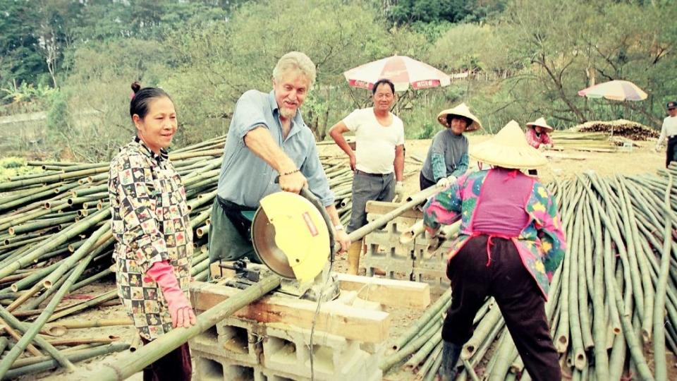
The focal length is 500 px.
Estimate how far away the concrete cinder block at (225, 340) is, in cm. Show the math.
Edge pixels: (191, 339), (261, 353)
Actual size ≈ 32.2 cm
Size in the image = √((261 - 191)² + (353 - 339)²) = 71 px
Distance = focal length · actual size / size in the image = 500 · 32.2 / 71 = 226.8 cm
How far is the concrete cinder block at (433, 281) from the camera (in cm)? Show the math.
Edge pixels: (414, 279), (448, 279)
Actual size ≈ 31.1 cm
Size in the image = 448 - 414 = 34 px
Distance = focal length · actual size / size in the image = 500 · 31.1 / 34 = 457.4 cm
